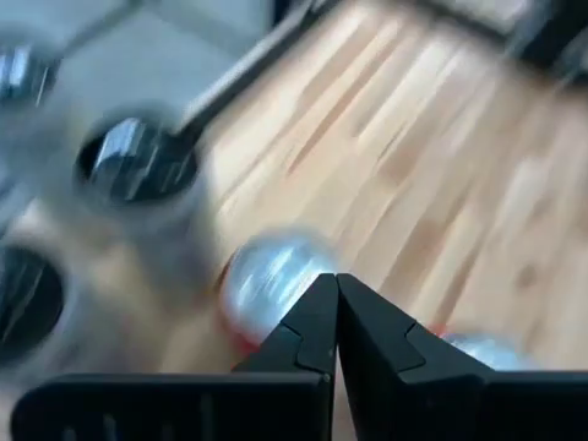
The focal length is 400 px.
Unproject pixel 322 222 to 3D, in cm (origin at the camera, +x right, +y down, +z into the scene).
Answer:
(3.8, 0.3, 51.6)

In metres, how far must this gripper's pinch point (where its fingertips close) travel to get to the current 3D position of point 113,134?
0.13

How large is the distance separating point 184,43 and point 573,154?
1.78m

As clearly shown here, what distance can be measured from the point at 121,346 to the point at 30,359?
0.215 feet

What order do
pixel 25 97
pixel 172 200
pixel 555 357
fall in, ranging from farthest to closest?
1. pixel 555 357
2. pixel 25 97
3. pixel 172 200

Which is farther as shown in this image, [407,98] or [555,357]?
[407,98]

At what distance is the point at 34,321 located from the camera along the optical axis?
0.460 ft

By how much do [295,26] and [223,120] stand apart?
235mm

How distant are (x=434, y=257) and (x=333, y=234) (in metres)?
0.13

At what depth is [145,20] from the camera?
1958 millimetres

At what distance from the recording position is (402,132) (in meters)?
0.60

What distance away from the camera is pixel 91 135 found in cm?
17.9

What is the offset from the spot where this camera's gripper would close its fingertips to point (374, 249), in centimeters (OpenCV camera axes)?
(9.0, 1.7, 39.3)

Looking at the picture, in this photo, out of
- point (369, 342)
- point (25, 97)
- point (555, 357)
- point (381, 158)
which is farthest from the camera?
point (381, 158)

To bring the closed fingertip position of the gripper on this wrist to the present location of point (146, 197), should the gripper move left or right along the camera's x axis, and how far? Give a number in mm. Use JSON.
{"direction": "left", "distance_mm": 74}

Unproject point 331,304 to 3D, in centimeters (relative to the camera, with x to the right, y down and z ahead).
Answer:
(0.8, 1.8, 8.4)

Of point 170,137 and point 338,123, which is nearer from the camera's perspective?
point 170,137

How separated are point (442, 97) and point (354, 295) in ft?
2.11

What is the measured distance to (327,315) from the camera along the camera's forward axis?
78 mm

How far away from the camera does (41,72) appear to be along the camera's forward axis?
0.650 ft

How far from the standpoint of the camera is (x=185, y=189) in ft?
0.56

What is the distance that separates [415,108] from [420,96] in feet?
0.10

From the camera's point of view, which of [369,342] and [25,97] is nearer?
[369,342]

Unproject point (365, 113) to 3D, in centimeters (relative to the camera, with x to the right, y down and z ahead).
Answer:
(11.1, -16.6, 61.4)

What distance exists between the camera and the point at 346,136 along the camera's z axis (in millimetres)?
589

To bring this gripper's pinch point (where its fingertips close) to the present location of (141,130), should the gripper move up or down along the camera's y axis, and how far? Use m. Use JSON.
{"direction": "up", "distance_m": 0.061}

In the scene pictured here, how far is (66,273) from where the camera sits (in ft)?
0.49
